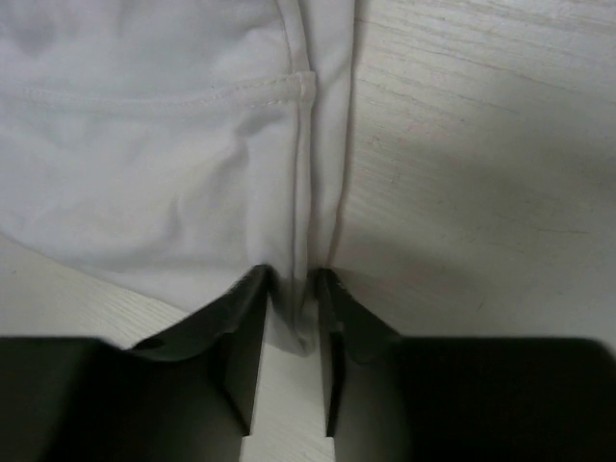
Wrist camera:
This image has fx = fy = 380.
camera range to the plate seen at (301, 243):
No plate in this image
